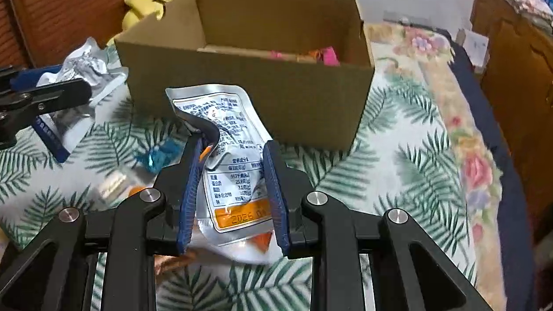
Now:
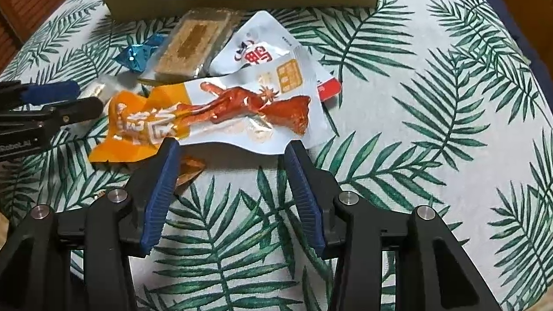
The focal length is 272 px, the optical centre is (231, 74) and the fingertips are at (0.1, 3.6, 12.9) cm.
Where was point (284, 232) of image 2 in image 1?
[241, 307]
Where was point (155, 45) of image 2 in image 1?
[169, 152]
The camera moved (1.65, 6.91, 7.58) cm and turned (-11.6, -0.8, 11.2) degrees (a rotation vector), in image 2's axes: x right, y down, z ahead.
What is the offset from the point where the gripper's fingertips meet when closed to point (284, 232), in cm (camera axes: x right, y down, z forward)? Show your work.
Match in image 1: (241, 307)
Lens distortion: too large to triangulate
Depth: about 12.5 cm
Right of the camera: about 2.8 cm
Down from the camera: about 8.4 cm
From the fingertips = (right, down, depth) - fingertips = (2.8, 8.4, 12.5) - (0.1, 3.6, 12.9) = (2.7, 4.8, -0.4) cm
If I closed now, would that point be between the fingertips? no
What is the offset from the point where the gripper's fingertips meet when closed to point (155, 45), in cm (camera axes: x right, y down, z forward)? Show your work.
Match in image 1: (169, 152)
Lens distortion: too large to triangulate
Depth: about 24.9 cm
Right of the camera: about -7.2 cm
Down from the camera: about -2.7 cm
From the fingertips = (right, down, depth) - fingertips = (-7.2, -2.7, 24.9) - (0.1, 3.6, 12.9) = (-7.3, -6.3, 12.0) cm
If I closed now, would that point be between the fingertips? no
